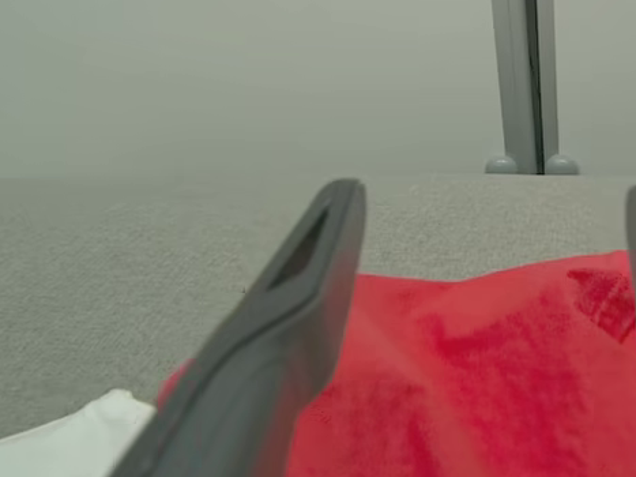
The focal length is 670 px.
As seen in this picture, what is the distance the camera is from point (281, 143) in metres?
0.867

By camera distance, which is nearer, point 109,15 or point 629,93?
point 629,93

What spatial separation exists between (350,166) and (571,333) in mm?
604

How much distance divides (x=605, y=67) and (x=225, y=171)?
0.506 metres

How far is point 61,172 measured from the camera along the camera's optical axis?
1.047 meters

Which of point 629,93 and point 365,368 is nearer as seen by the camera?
point 365,368

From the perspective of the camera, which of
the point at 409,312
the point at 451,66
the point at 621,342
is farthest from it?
the point at 451,66

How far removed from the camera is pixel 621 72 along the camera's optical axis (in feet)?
2.098

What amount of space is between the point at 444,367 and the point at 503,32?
1.670 feet

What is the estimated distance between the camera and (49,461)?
0.218m

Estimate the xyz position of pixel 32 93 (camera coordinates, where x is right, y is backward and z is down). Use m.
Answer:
(-0.368, -0.989, -0.196)

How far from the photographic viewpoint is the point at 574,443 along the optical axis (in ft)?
0.743

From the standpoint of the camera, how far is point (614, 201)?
1.309ft

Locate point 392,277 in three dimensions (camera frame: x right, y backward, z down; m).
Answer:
(0.040, -0.362, 0.021)

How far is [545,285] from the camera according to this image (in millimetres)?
271

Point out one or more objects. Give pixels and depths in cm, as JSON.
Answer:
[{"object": "red garment", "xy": [480, 419], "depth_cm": 24.6}]

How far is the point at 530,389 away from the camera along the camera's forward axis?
24.6 centimetres

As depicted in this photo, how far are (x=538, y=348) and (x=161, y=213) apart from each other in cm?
31.9
